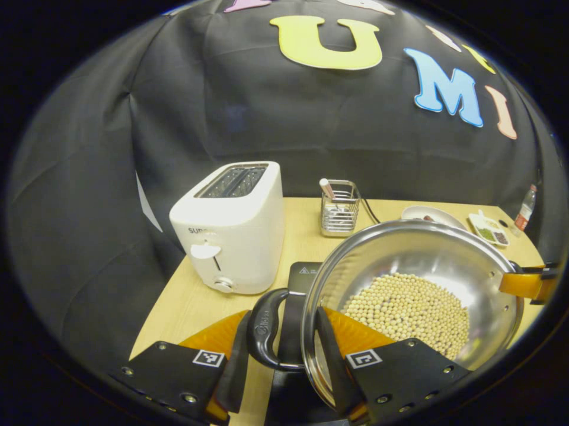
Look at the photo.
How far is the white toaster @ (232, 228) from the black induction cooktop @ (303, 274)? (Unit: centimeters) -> 14.2 cm
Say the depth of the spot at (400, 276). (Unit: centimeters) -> 21.1 cm
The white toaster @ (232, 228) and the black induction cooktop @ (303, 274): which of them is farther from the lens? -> The black induction cooktop
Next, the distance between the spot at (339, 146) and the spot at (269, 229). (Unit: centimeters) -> 41.5 cm
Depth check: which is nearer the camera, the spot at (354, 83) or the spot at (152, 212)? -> The spot at (354, 83)
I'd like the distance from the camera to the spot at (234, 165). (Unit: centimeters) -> 37.7 cm
